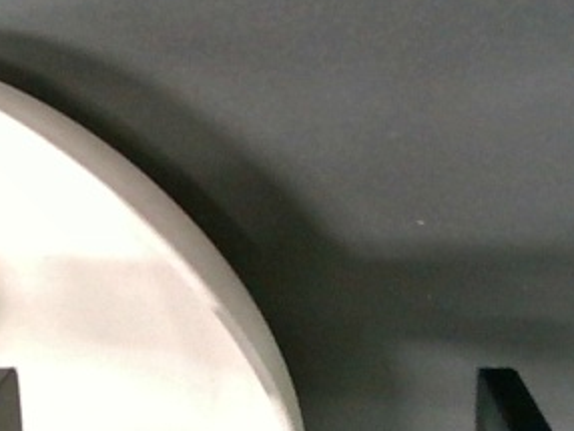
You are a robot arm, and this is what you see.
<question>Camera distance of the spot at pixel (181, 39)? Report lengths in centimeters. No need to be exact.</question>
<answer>16 cm.</answer>
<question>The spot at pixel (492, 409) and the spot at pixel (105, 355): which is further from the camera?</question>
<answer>The spot at pixel (105, 355).</answer>
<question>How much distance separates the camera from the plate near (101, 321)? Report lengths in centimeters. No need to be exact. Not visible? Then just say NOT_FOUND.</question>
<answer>22 cm.</answer>
